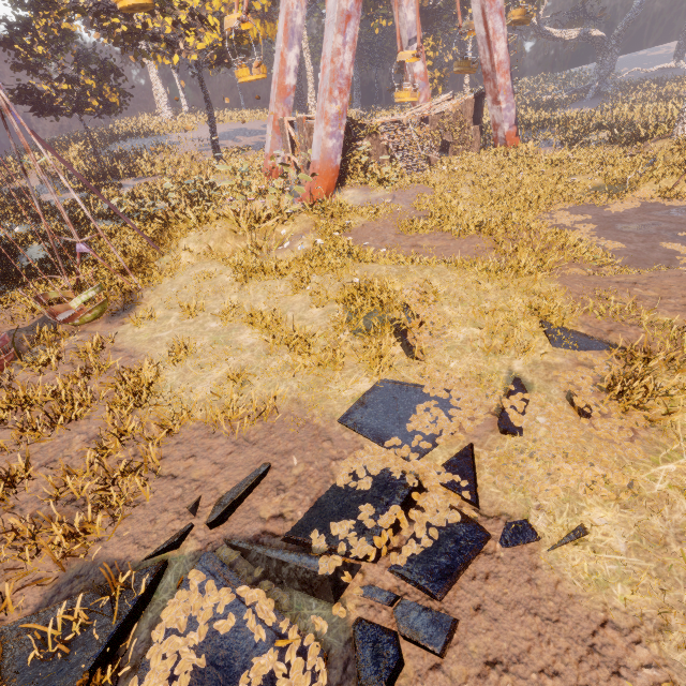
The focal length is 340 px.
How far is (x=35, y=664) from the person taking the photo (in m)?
3.51

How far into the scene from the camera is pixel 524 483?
4.66 meters

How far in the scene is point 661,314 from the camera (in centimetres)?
733

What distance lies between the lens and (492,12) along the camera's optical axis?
19.3 meters

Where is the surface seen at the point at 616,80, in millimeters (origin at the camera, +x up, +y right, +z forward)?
(44125, 46110, 57750)

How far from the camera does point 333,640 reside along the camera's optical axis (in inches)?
144

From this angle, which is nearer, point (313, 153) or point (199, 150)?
point (313, 153)

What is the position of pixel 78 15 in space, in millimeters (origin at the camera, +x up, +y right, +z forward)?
(20541, -16574, 21516)

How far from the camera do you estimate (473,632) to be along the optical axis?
358 centimetres

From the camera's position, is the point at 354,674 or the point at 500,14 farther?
the point at 500,14

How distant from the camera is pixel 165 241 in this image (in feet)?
48.5

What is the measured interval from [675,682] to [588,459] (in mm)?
2194

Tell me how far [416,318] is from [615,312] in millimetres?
4244

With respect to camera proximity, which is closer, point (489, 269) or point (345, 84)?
point (489, 269)

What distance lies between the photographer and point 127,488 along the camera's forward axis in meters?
5.43

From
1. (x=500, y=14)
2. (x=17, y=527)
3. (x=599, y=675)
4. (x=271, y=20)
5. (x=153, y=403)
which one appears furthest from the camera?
(x=271, y=20)

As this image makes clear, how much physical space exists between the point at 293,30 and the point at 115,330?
72.7 feet

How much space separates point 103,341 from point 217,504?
22.2 feet

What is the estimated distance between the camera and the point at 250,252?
12711 mm

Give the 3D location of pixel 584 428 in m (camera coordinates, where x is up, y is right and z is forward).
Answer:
(-1.28, 3.63, 5.16)

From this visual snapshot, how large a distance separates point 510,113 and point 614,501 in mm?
25987

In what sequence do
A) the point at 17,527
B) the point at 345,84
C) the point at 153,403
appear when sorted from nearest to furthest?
the point at 17,527
the point at 153,403
the point at 345,84

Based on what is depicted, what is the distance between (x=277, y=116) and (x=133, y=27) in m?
12.6
